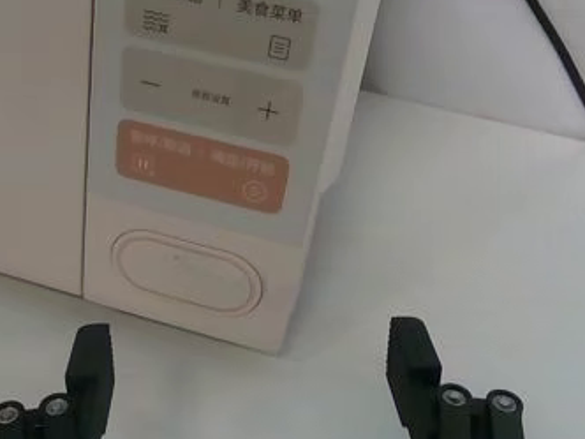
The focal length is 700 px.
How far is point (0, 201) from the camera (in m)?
0.265
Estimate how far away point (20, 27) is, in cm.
23.0
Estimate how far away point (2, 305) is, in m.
0.287
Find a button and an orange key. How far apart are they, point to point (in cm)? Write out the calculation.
Button: pixel (185, 272), depth ≈ 25.5 cm
Orange key: pixel (201, 171), depth ≈ 23.4 cm
Gap across the image ≈ 3.9 cm
Depth gap = 25.5 - 23.4 = 2.1 cm
Total distance = √(gap across the image² + depth gap²) = √(3.9² + 2.1²) = 4.4 cm
